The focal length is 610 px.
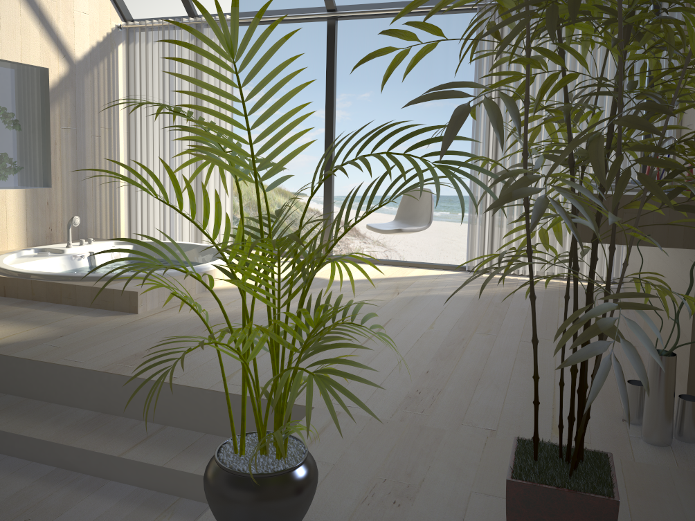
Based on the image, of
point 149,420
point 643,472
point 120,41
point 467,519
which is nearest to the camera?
point 467,519

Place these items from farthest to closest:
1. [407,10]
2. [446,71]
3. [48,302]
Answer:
1. [446,71]
2. [48,302]
3. [407,10]

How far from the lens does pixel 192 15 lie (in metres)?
5.41

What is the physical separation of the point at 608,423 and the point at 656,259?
1155 mm

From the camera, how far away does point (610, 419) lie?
216cm

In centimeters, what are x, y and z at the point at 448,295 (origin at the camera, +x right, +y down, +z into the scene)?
(66, 23, 405)

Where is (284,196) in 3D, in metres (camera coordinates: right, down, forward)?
(-1.55, -1.60, 15.12)

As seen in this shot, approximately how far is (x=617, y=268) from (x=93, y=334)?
3542mm

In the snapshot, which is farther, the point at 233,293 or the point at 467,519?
the point at 233,293

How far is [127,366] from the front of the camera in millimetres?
2567

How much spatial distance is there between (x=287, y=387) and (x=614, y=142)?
0.84 metres

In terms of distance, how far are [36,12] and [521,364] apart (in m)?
4.48

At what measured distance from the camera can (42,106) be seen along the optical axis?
492 cm

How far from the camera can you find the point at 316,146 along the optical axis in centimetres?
1507

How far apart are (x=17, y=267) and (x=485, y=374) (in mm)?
3210

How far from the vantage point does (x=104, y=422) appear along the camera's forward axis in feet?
7.99

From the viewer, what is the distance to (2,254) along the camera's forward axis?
427 cm

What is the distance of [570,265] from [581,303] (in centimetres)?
289

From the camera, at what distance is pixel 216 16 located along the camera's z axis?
17.2 ft

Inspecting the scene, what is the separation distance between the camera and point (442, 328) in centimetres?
325

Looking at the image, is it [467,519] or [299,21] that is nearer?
[467,519]

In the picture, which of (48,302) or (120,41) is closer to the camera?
(48,302)

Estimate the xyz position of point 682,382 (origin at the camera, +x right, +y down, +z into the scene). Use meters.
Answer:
(1.19, 0.43, 2.21)
